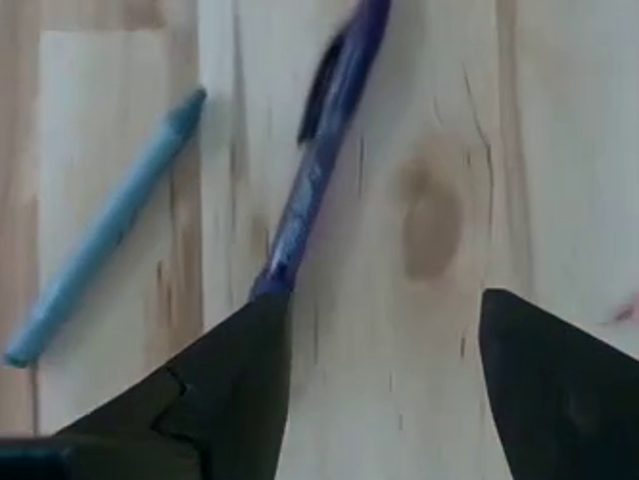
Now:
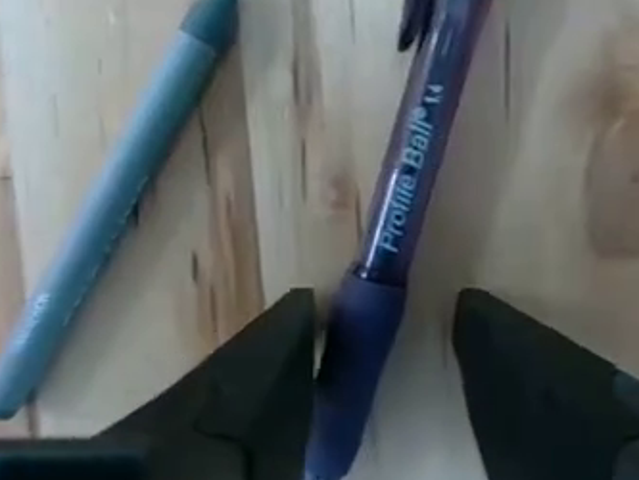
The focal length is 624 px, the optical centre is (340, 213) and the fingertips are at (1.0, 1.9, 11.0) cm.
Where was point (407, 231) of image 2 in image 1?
[295, 254]
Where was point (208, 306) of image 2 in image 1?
[165, 294]
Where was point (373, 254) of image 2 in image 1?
[274, 266]
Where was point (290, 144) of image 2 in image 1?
[226, 197]
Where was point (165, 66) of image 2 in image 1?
[149, 144]
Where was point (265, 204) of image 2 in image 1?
[208, 233]
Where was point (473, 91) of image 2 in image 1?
[339, 172]
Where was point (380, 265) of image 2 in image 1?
[278, 272]
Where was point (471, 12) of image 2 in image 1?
[340, 127]
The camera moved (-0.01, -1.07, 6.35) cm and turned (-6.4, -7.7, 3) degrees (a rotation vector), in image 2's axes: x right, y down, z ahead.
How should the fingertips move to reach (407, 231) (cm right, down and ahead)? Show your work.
In image 1: (295, 254)
Lens distortion: small
Without the rotation = (295, 254) rotated by (6.4, 7.7, -3) degrees = (379, 184)
Disparity in y = 184 - 231 = -47 px
Pixels from centre = 184 - 213 = -29 px
Depth = (focal length · move down - pixels from centre · move ahead) / disparity = (624 · (-1.07) - (-29) · 6.35) / (-47) = (-667.68 - (-184.15)) / (-47) = -483.53 / (-47) = 10.3 cm
Right of the camera = (x - centre x) · depth / focal length = (407 - 340) · 10.3 / 624 = 1.1 cm
Down from the camera = (y - centre y) · depth / focal length = (231 - 213) · 10.3 / 624 = 0.3 cm
Offset = (right, down, depth) - fingertips = (1.1, 0.3, 10.3) - (1.0, 1.9, 11.0) = (0.1, -1.6, -0.7) cm
If I closed now, would that point be between the fingertips? maybe
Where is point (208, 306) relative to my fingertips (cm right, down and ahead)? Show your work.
In image 1: (165, 294)
Lens distortion: small
Without the rotation = (165, 294) rotated by (6.4, 7.7, -3) degrees = (256, 229)
Disparity in y = 229 - 306 = -77 px
Pixels from centre = 229 - 213 = 16 px
Depth = (focal length · move down - pixels from centre · move ahead) / disparity = (624 · (-1.07) - 16 · 6.35) / (-77) = (-667.68 - 101.6) / (-77) = -769.28 / (-77) = 10.0 cm
Right of the camera = (x - centre x) · depth / focal length = (208 - 340) · 10.0 / 624 = -2.1 cm
Down from the camera = (y - centre y) · depth / focal length = (306 - 213) · 10.0 / 624 = 1.5 cm
Offset = (right, down, depth) - fingertips = (-2.1, 1.5, 10.0) - (1.0, 1.9, 11.0) = (-3.1, -0.4, -1.0) cm
If I closed now, would that point be between the fingertips? maybe
